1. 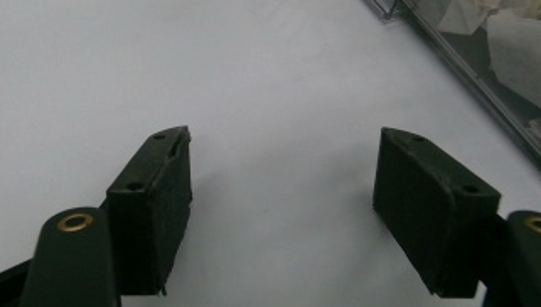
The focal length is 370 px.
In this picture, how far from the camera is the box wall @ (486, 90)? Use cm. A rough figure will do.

13 cm

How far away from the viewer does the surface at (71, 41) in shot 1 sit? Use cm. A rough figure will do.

14 cm

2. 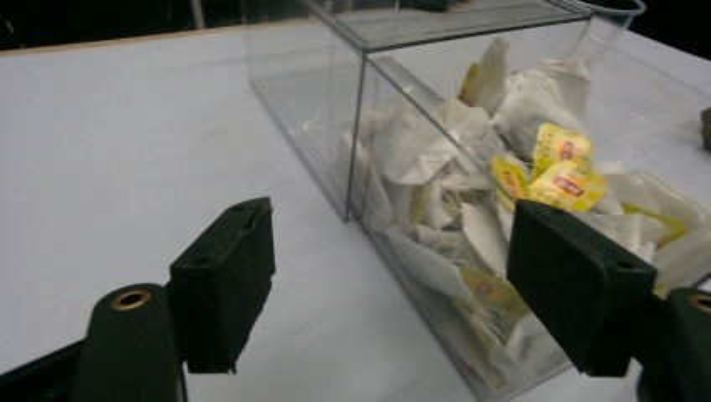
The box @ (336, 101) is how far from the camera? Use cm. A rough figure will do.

19 cm

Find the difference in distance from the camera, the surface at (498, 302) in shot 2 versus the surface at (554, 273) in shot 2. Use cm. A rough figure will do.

7 cm

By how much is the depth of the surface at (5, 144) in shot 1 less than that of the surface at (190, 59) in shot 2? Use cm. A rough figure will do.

24 cm

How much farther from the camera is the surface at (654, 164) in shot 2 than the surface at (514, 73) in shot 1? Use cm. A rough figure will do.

19 cm

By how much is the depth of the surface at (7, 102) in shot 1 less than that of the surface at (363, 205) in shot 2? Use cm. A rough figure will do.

9 cm

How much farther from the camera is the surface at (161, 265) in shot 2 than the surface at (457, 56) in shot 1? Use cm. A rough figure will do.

6 cm

